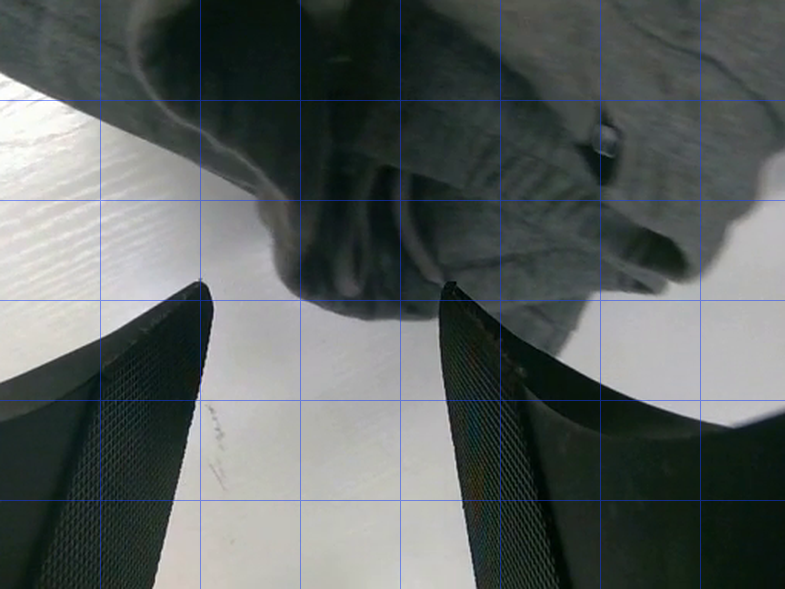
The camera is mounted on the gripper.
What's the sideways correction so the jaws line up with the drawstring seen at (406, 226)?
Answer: Right: 24 millimetres
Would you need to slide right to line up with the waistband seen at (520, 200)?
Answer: Yep
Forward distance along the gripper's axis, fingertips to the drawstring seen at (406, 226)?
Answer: 32 millimetres
